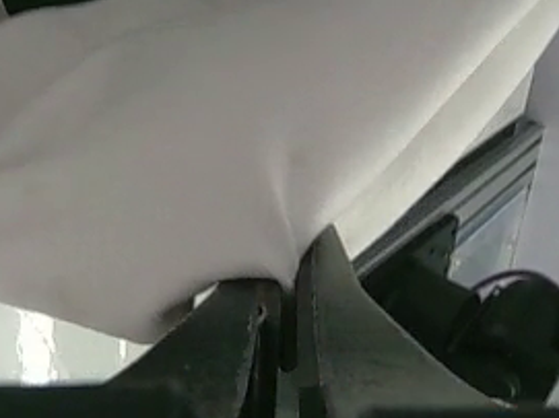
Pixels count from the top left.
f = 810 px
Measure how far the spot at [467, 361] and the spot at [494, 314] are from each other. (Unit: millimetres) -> Straight line: 38 mm.
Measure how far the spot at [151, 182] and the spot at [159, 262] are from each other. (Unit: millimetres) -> Straight line: 17 mm.
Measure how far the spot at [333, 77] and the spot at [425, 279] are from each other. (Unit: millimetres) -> Straight line: 480 mm.
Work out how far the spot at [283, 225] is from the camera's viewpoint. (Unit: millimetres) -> Roughly 129 mm.
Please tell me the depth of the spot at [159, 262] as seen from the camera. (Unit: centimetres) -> 14.1 cm or so.
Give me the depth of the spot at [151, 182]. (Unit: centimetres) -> It's 15.0 cm away.
